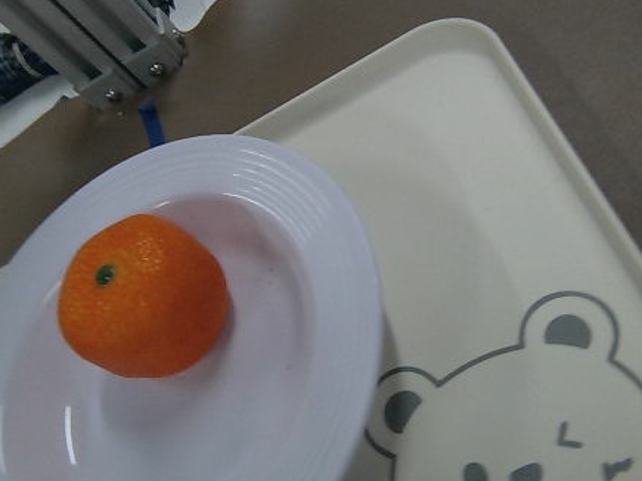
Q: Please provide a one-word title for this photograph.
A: Fruit
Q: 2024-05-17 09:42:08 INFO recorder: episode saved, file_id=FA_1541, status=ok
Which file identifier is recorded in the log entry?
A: The recorded file identifier is FA_1541.
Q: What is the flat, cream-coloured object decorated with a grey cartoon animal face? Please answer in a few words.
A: A tray
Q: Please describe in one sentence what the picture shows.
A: An orange citrus fruit rests on a round white plate, which partly covers a cream tray printed with a cartoon bear, while metal hardware is visible at the upper left.
Q: For this image, determine the depth of the cream bear tray at [470, 182]. In mm, please.
A: 302
